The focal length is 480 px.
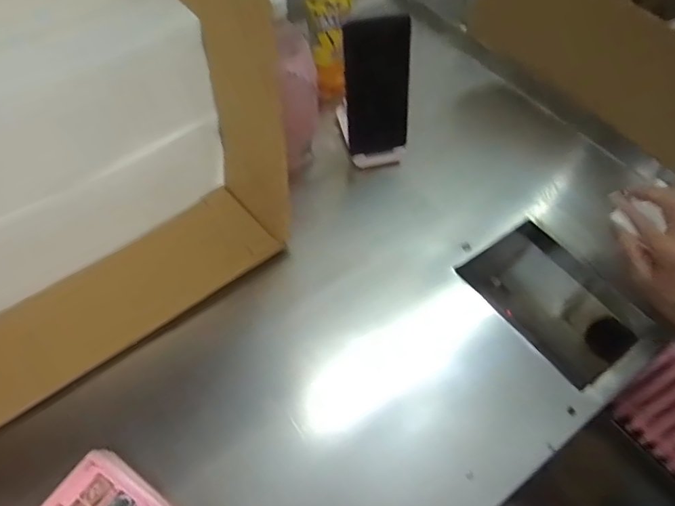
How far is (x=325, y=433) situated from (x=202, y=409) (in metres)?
0.13

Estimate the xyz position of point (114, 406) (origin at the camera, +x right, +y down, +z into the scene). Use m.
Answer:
(-0.223, 0.153, 0.484)

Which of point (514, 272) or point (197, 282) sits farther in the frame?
point (514, 272)

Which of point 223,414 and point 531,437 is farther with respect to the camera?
point 223,414

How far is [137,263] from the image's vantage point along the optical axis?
1.618ft

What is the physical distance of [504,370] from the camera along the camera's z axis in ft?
1.55

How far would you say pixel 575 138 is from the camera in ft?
2.19

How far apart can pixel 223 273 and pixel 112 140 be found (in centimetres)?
17.0

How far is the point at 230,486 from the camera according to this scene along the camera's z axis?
1.635 ft

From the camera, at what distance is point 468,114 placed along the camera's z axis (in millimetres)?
705

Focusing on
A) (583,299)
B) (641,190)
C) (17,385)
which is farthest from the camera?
(583,299)

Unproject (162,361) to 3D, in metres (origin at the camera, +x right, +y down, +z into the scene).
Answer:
(-0.183, 0.113, 0.505)

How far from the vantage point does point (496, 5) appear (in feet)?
2.48

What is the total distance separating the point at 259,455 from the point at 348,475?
97 mm

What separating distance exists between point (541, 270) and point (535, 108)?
0.23m

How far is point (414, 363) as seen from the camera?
51.3 centimetres

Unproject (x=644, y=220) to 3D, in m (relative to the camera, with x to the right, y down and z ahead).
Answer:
(0.304, -0.032, 0.472)

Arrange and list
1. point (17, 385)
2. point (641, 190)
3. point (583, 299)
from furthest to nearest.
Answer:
point (583, 299) > point (641, 190) > point (17, 385)

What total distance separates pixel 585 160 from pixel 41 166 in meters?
0.65

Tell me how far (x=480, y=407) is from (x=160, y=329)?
339 millimetres

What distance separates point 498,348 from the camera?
47.6 cm

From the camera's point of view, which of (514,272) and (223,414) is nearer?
(223,414)

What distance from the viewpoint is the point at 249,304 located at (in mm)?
533
